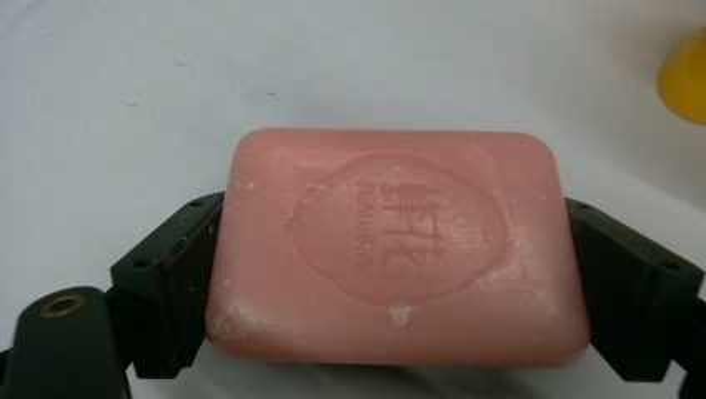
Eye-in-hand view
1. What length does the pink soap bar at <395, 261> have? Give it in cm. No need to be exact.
7cm
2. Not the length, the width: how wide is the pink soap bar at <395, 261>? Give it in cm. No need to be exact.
5cm
